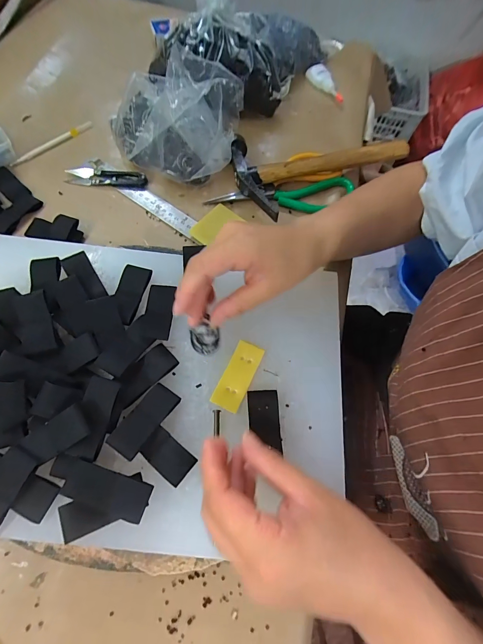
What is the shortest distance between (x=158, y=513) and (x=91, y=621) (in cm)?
9.7

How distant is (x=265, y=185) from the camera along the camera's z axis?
405 millimetres

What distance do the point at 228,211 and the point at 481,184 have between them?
256 mm

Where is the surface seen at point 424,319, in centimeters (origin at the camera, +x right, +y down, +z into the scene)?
(15.5, -0.2, 26.4)

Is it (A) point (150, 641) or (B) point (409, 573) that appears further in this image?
(A) point (150, 641)

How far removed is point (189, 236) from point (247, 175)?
107 mm

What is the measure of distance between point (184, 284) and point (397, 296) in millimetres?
1085

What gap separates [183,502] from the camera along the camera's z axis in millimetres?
239

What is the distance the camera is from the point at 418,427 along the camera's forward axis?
0.241 m

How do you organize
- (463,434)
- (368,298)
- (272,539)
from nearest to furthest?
1. (272,539)
2. (463,434)
3. (368,298)

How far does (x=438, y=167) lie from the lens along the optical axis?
0.302 m

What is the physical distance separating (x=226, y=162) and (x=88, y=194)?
0.182 m

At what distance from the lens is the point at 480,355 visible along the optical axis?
8.39 inches

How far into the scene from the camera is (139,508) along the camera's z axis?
222 mm

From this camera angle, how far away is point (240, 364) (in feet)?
0.926

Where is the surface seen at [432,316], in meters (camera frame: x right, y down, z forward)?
(0.155, -0.004, 0.254)

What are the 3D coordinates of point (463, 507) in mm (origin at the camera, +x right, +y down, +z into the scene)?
(145, 121, 203)

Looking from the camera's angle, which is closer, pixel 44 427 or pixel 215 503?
pixel 215 503

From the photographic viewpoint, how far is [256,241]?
22.9cm

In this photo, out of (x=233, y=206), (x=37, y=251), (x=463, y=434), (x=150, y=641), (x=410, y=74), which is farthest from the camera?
(x=410, y=74)

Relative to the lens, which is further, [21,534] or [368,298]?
[368,298]

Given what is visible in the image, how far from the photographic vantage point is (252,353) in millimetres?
284

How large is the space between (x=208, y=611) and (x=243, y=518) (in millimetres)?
143
